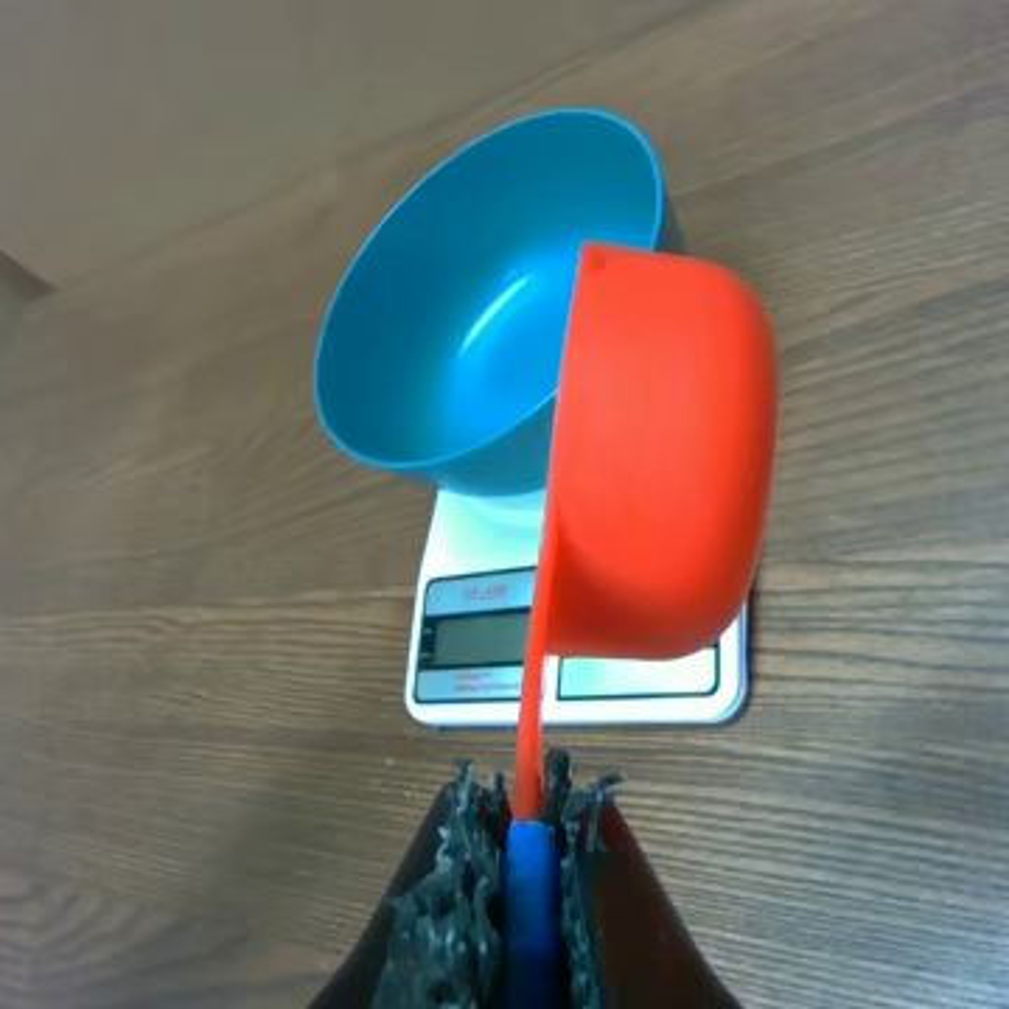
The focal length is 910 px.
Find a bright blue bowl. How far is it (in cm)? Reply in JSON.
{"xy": [444, 323], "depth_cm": 43.3}
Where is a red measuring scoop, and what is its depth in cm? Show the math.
Pixel: (668, 365)
Opposite edges: (543, 529), (758, 554)
Size in the image = √((758 - 543)² + (554 - 529)²) = 216 px
True size ≈ 2.8 cm
Distance from the camera = focal length · true size / size in the image = 910 · 2.8 / 216 = 11.8 cm
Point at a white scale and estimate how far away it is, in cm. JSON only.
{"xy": [477, 575], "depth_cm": 39.4}
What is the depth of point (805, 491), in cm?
35.1
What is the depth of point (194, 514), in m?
0.587
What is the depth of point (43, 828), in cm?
51.9
